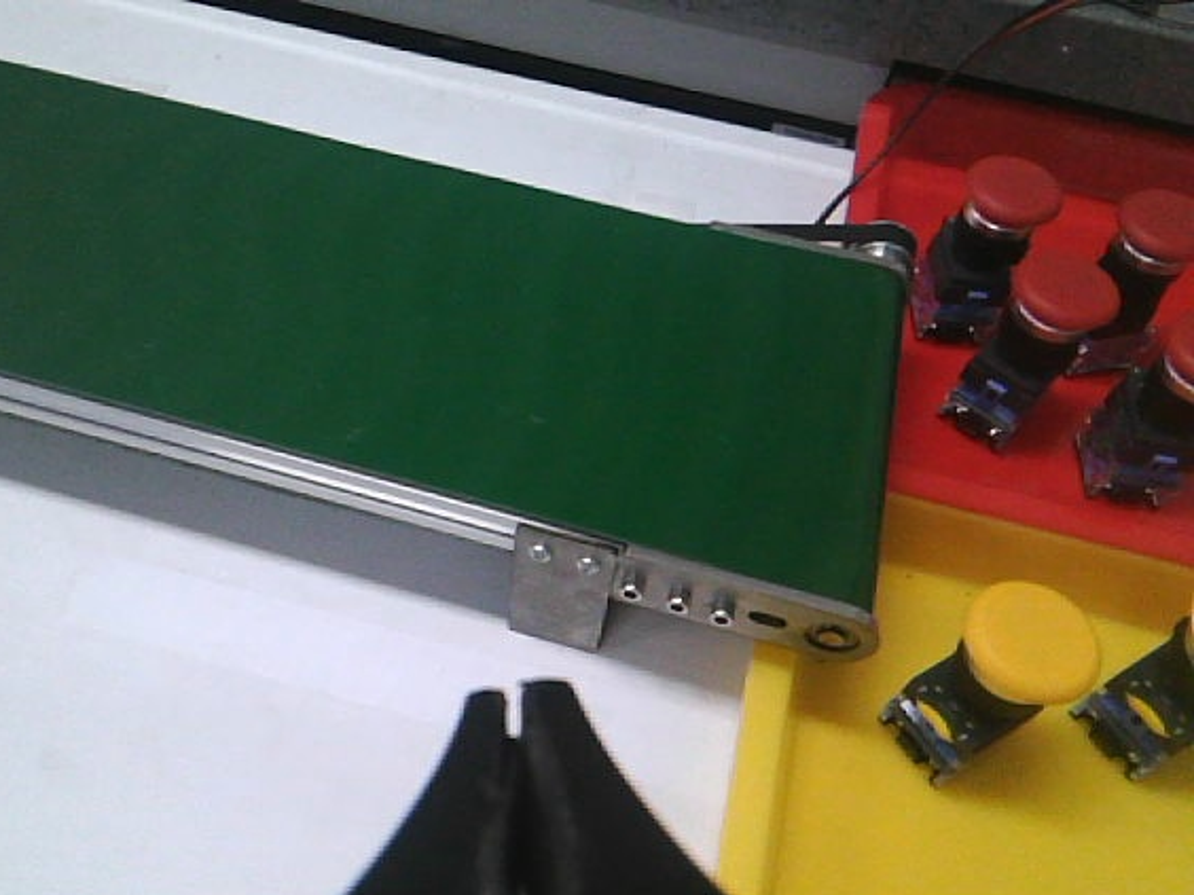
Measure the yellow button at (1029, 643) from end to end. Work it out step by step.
Physical size ≈ 3.7 cm
Endpoints: (964, 643), (1097, 643)
Apparent size = 1097 - 964 = 133 px
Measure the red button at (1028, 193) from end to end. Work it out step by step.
Physical size ≈ 3.5 cm
Endpoints: (968, 193), (1061, 193)
Apparent size = 1061 - 968 = 93 px
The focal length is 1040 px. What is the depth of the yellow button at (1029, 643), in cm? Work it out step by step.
Depth = focal length * physical size / apparent size = 1040 * 3.7 / 133 = 28.9 cm
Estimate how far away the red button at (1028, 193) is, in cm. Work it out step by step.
Depth = focal length * physical size / apparent size = 1040 * 3.5 / 93 = 39.1 cm
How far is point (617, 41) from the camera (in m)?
0.543
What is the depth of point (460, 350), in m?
0.361
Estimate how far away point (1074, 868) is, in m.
0.338
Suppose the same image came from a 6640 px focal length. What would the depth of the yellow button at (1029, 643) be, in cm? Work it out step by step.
Depth = focal length * physical size / apparent size = 6640 * 3.7 / 133 = 184.7 cm
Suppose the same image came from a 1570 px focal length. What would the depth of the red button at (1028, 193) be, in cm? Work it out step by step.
Depth = focal length * physical size / apparent size = 1570 * 3.5 / 93 = 59.1 cm
